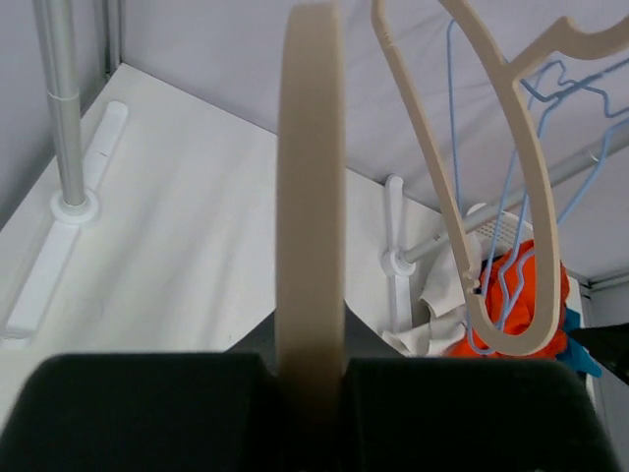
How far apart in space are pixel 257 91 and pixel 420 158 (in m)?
0.32

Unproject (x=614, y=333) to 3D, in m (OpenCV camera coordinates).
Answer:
(0.406, 0.130, 0.520)

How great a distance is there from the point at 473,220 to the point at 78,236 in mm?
540

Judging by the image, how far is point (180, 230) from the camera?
1.895 feet

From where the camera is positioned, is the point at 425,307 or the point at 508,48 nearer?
the point at 508,48

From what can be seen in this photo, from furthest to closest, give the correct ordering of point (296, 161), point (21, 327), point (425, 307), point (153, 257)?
point (425, 307), point (153, 257), point (21, 327), point (296, 161)

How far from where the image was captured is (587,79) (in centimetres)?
50.8

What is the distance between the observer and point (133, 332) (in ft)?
1.64

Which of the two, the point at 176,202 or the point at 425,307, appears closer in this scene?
the point at 176,202

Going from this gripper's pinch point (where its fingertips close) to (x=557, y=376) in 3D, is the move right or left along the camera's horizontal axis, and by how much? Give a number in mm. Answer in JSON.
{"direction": "right", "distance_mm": 23}

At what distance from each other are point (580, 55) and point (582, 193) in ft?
1.85

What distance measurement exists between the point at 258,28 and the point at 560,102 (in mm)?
454

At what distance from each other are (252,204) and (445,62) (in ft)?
1.20

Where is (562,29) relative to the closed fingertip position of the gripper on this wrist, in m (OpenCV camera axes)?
(0.171, -0.162, 0.113)

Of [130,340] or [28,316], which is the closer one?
[28,316]

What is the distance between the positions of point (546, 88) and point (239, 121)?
497 millimetres

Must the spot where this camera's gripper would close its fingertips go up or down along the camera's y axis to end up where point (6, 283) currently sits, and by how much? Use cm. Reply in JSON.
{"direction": "down", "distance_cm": 3.6}

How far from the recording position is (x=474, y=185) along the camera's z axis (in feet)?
2.49

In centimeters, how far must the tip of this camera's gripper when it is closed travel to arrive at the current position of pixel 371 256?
56.6

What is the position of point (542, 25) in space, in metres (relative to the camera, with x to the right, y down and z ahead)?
(0.281, -0.268, 0.476)

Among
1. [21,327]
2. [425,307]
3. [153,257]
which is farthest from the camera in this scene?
[425,307]

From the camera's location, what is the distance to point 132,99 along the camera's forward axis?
626mm

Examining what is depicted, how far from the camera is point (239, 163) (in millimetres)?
664

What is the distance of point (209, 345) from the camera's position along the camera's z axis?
0.53 m

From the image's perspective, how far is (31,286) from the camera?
460 mm

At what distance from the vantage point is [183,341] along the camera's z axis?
1.710 feet

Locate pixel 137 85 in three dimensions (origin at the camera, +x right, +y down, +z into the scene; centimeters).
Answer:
(-30.4, -25.8, 63.9)
